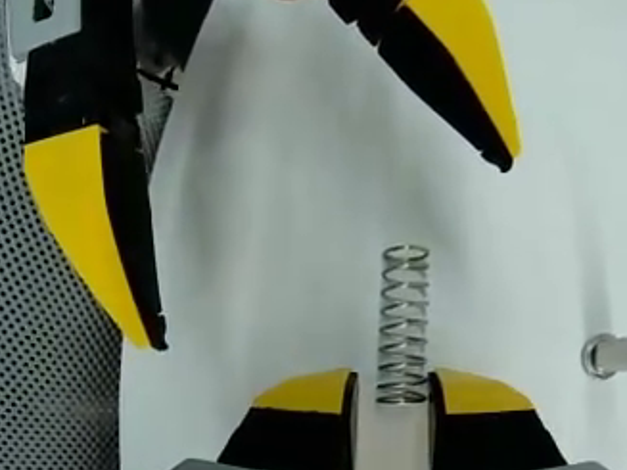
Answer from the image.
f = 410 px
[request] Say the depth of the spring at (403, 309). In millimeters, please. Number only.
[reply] 127
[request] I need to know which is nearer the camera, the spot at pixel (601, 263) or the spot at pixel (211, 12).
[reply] spot at pixel (601, 263)
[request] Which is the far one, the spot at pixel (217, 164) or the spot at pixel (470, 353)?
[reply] spot at pixel (217, 164)
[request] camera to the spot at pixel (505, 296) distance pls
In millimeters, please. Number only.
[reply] 128
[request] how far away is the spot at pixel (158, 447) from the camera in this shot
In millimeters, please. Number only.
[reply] 134
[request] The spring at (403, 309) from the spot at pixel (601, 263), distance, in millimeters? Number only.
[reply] 77
